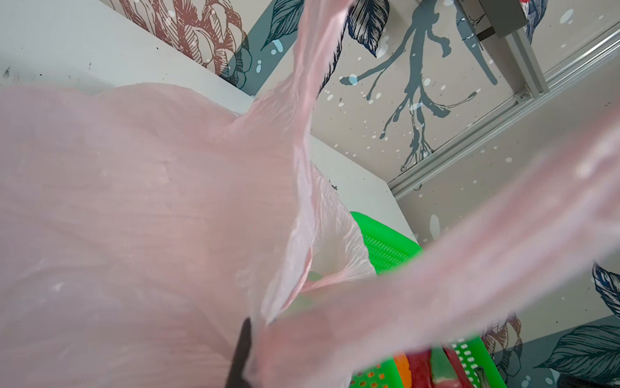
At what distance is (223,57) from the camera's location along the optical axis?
533mm

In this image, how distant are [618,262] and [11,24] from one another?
1019mm

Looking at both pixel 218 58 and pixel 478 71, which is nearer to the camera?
pixel 218 58

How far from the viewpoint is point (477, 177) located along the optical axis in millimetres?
894

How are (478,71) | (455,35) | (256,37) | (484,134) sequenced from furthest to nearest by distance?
(484,134) > (478,71) > (455,35) > (256,37)

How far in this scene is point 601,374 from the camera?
689 millimetres

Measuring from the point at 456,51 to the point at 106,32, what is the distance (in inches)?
27.04

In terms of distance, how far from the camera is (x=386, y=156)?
3.005 ft

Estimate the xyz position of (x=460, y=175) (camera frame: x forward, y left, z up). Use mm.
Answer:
(923, -397, 55)

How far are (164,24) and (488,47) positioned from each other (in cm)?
66.9

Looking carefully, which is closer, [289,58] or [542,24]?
[289,58]

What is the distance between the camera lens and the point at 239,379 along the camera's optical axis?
7.4 cm

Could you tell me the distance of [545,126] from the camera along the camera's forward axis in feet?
2.699

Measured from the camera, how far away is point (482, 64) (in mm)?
752

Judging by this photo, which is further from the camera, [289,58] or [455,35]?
[455,35]

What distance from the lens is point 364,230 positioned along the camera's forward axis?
1.386 ft

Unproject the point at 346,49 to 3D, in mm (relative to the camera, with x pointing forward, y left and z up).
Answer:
(615, -70, 273)

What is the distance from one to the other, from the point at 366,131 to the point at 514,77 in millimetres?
354

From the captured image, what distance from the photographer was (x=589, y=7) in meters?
0.707

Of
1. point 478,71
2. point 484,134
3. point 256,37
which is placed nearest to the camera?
point 256,37

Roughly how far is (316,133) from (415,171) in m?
0.375

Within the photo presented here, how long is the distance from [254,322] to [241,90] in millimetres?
567

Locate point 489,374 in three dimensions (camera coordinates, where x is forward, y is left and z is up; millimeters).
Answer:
(464, -220, -209)
